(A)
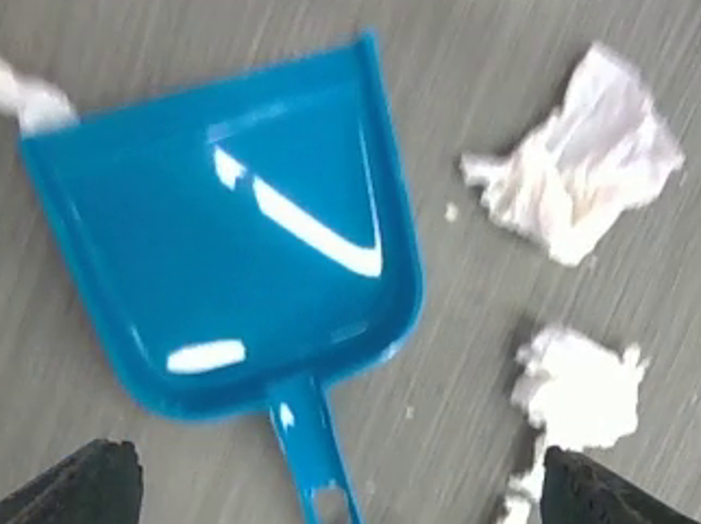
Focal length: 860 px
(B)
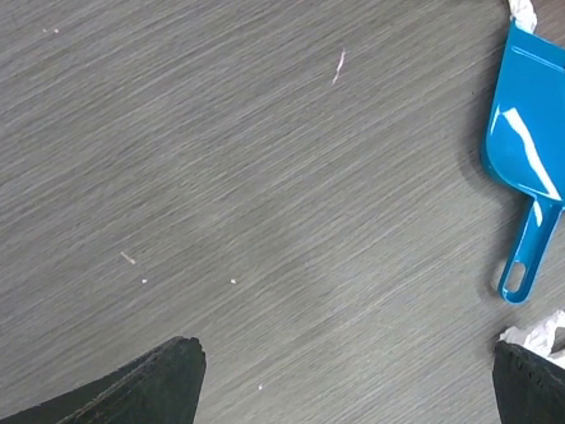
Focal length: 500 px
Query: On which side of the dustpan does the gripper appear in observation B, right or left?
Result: left
